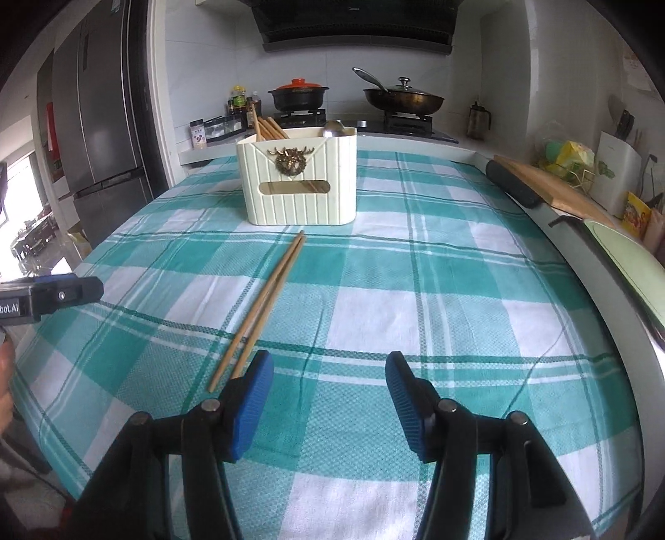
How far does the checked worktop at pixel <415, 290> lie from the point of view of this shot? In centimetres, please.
24.7 cm
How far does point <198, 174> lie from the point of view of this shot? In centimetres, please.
65.1 cm
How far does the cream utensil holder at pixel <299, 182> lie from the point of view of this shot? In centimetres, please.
31.1 cm
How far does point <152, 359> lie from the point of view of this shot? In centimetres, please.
18.8 cm
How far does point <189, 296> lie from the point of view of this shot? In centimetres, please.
25.1 cm
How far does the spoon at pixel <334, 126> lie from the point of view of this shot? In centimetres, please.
35.1 cm
